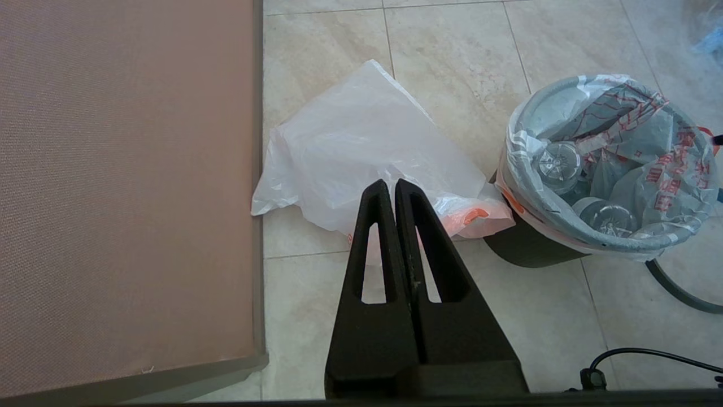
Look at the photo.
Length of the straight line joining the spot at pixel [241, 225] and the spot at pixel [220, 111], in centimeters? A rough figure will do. Straight line: 18 centimeters.
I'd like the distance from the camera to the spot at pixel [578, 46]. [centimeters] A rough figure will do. That's 88 centimeters.
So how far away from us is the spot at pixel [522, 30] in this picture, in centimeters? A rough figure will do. The depth is 90 centimeters.
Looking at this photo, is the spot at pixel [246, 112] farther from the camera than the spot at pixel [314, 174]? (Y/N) Y
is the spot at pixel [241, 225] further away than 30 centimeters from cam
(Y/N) Y
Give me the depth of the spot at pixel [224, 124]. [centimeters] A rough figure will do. Roughly 58 centimeters from the viewpoint.
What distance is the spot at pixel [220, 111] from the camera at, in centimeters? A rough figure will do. About 57 centimeters.
